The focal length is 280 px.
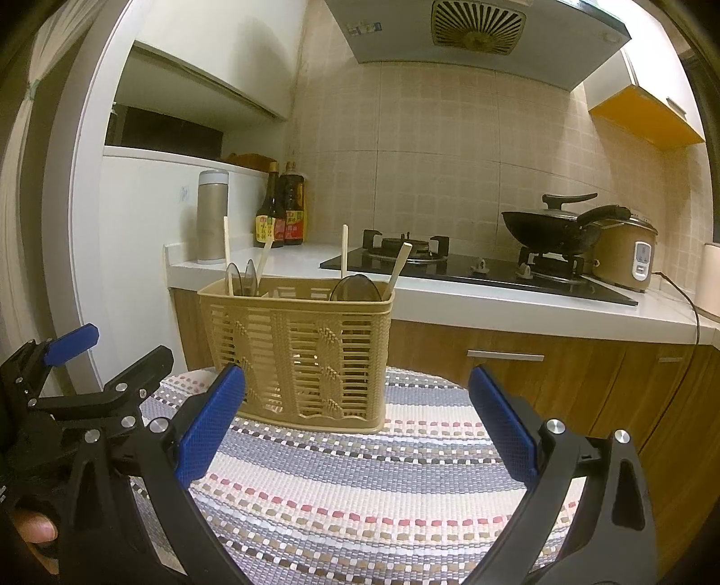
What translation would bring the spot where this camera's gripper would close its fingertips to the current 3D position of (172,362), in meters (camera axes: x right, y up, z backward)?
(-0.112, -0.005, -0.005)

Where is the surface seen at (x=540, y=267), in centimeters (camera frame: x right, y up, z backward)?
(47.8, 6.7, -61.8)

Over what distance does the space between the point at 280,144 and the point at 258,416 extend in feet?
3.364

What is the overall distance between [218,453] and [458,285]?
42.9cm

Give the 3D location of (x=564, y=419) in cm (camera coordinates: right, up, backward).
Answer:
(43.1, -26.4, -41.6)

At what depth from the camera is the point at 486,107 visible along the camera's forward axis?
778mm

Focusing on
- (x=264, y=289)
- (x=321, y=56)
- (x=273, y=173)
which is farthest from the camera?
(x=321, y=56)

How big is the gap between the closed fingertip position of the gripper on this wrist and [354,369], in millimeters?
115

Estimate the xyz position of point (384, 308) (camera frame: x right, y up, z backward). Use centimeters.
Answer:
(2.0, -1.2, -22.2)

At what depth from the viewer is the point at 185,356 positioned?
591 millimetres

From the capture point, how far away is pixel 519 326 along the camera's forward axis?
38.0 cm

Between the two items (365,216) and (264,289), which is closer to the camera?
(264,289)

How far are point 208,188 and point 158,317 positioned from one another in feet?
1.003

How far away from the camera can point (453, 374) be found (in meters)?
0.440

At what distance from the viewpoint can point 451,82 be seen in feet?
2.559

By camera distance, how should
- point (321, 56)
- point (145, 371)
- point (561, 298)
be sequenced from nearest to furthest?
point (145, 371) → point (561, 298) → point (321, 56)

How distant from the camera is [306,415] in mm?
261

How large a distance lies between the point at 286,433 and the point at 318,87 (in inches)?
46.13

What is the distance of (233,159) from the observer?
0.837 m

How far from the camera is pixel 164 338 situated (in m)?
0.521

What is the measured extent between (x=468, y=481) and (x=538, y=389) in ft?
1.062

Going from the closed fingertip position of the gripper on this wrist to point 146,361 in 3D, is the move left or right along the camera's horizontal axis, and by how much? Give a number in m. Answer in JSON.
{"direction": "left", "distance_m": 0.117}

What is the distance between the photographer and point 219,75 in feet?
1.665

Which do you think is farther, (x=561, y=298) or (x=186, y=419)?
(x=561, y=298)

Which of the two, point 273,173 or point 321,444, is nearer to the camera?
point 321,444

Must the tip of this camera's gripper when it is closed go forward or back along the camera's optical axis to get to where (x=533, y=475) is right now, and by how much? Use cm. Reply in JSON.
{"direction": "back", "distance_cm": 7.9}

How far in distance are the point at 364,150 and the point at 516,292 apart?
765mm
